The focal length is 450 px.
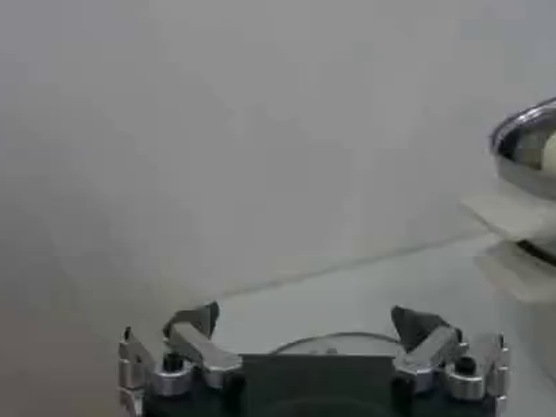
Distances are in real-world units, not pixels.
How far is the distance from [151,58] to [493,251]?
50.7cm

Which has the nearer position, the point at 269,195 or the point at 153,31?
the point at 153,31

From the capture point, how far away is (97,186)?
71.4cm

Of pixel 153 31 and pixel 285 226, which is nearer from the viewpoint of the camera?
pixel 153 31

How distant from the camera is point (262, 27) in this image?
0.601 metres

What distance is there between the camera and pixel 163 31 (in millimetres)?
615

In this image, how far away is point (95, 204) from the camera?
2.381 feet

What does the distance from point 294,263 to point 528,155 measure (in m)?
0.397

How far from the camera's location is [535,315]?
0.400 m

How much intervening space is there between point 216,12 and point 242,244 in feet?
1.148

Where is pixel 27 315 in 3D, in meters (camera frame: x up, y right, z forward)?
(-0.197, -0.463, 0.828)

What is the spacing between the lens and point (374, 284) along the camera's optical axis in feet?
2.153

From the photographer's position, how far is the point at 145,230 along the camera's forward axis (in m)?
0.736

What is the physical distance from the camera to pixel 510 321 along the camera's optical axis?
0.495 meters

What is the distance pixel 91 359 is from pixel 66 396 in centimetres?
11.8

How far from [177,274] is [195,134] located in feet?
0.813

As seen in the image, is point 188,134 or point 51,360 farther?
point 51,360

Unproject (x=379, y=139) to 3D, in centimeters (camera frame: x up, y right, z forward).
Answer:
(10.0, 14.8, 64.2)

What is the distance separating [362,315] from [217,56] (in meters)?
0.408

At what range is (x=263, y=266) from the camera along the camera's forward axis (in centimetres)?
74.0

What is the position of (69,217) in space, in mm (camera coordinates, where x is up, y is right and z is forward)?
(-16, -345, 740)

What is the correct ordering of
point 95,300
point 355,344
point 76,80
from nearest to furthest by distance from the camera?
point 355,344, point 76,80, point 95,300

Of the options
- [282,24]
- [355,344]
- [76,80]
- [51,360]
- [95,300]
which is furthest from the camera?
[51,360]
